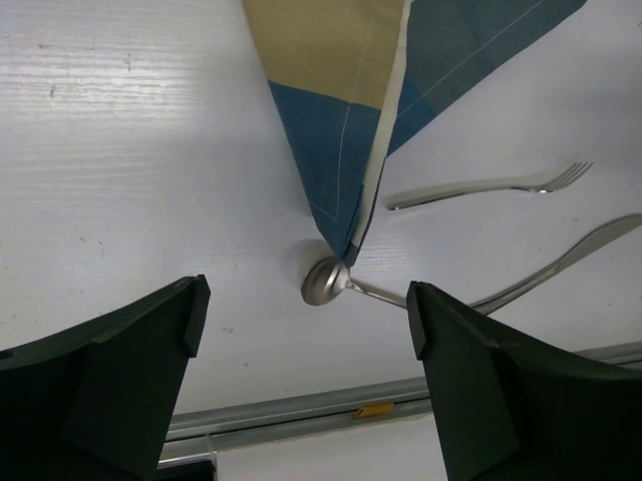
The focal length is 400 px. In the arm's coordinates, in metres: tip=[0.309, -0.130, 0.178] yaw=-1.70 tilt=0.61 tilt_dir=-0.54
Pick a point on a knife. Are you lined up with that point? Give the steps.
Knife: at (612, 230)
Where the gripper would land if lowered vertically: (254, 198)
Gap right in the image ≈ 0.366 m
Gap up in the image ≈ -0.051 m
Image right, in the arm's axes = (cos(yaw), sin(yaw)) = (cos(-1.70), sin(-1.70)) = (-0.129, -0.992)
Image up, in the arm's axes = (-sin(yaw), cos(yaw)) = (0.992, -0.129)
Move = gap right × image right + gap up × image up = 0.366 × (-0.129, -0.992) + (-0.051) × (0.992, -0.129) = (-0.098, -0.356) m
Goal = tip + move = (0.309, -0.130) + (-0.098, -0.356) = (0.211, -0.486) m
Distance to move = √((-0.098)² + (-0.356)²) = 0.369 m
Lined up (within 0.02 m)? 0.369 ≥ 0.02, so no
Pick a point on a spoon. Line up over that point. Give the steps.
Spoon: at (326, 280)
Where the gripper would land if lowered vertically: (254, 198)
Gap right in the image ≈ 0.053 m
Gap up in the image ≈ -0.068 m
Image right, in the arm's axes = (cos(yaw), sin(yaw)) = (cos(-1.70), sin(-1.70)) = (-0.129, -0.992)
Image up, in the arm's axes = (-sin(yaw), cos(yaw)) = (0.992, -0.129)
Move = gap right × image right + gap up × image up = 0.053 × (-0.129, -0.992) + (-0.068) × (0.992, -0.129) = (-0.074, -0.044) m
Goal = tip + move = (0.309, -0.130) + (-0.074, -0.044) = (0.235, -0.174) m
Distance to move = √((-0.074)² + (-0.044)²) = 0.086 m
Lined up to begin with (within 0.02 m)? 0.086 ≥ 0.02, so no
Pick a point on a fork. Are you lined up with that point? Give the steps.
Fork: at (578, 169)
Where the gripper would land if lowered vertically: (254, 198)
Gap right in the image ≈ 0.302 m
Gap up in the image ≈ 0.014 m
Image right, in the arm's axes = (cos(yaw), sin(yaw)) = (cos(-1.70), sin(-1.70)) = (-0.129, -0.992)
Image up, in the arm's axes = (-sin(yaw), cos(yaw)) = (0.992, -0.129)
Move = gap right × image right + gap up × image up = 0.302 × (-0.129, -0.992) + 0.014 × (0.992, -0.129) = (-0.025, -0.301) m
Goal = tip + move = (0.309, -0.130) + (-0.025, -0.301) = (0.284, -0.431) m
Distance to move = √((-0.025)² + (-0.301)²) = 0.302 m
Lined up (within 0.02 m)? 0.302 ≥ 0.02, so no
